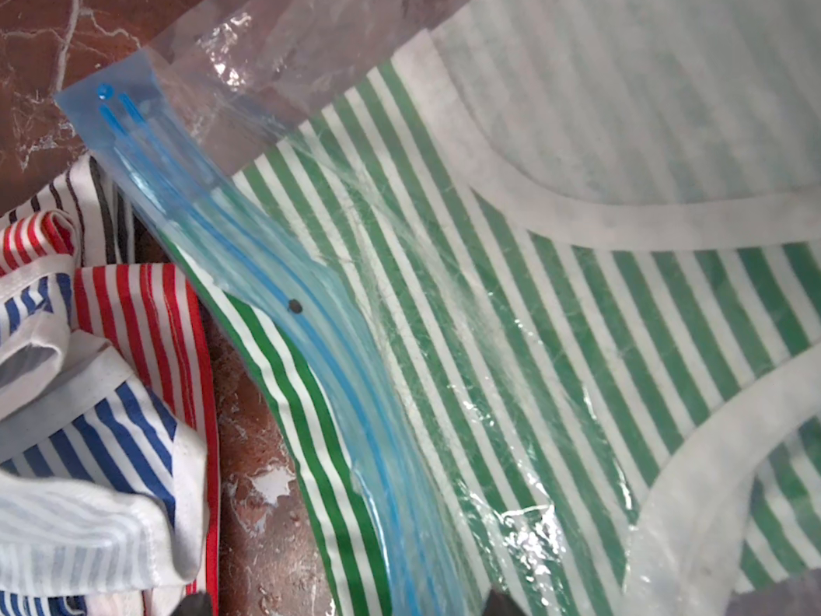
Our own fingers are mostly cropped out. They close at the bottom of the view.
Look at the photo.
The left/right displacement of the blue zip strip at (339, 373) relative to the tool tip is 3 mm left.
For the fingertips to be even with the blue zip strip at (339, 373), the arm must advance 94 mm.
